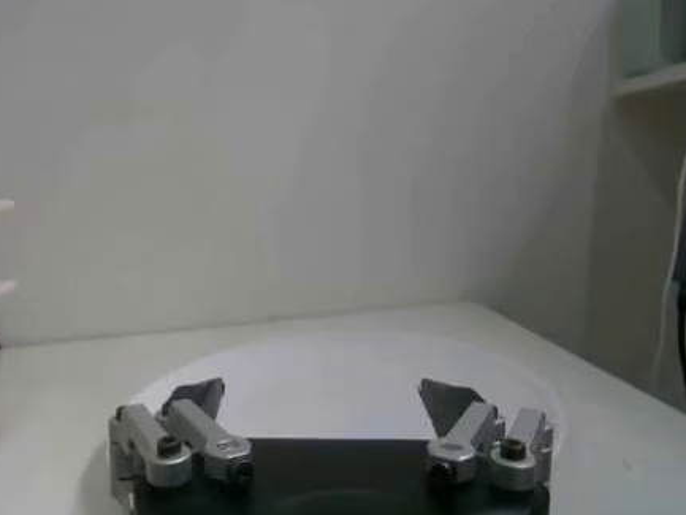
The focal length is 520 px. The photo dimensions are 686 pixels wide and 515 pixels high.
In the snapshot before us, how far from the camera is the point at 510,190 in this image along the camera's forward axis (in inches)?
29.76

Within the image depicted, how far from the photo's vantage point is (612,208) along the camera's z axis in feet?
2.605

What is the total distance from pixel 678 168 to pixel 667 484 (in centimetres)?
63.0

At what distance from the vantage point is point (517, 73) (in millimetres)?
731

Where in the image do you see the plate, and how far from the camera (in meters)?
(325, 366), 0.511 meters

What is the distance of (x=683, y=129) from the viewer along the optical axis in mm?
793

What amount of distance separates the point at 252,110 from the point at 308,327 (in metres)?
0.290

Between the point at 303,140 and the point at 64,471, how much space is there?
18.76 inches

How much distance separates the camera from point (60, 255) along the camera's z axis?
645 millimetres

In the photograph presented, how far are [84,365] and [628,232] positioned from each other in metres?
0.772

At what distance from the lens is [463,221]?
748 mm

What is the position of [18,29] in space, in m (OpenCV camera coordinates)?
(-0.395, -0.278, 0.599)

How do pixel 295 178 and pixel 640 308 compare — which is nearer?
pixel 295 178

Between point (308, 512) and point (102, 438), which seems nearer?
point (308, 512)

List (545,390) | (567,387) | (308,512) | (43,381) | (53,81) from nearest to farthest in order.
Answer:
(308,512), (545,390), (567,387), (43,381), (53,81)

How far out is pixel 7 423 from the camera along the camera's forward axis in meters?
0.425

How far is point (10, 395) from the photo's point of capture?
0.484 m

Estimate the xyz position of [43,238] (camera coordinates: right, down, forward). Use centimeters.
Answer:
(-38.7, -2.5, 63.7)
